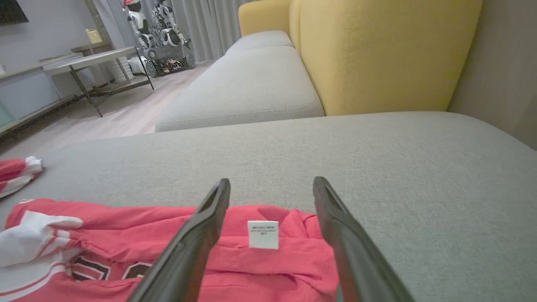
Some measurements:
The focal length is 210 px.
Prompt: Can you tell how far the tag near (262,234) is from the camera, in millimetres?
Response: 184 millimetres

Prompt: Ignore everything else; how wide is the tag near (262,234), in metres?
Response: 0.026 metres

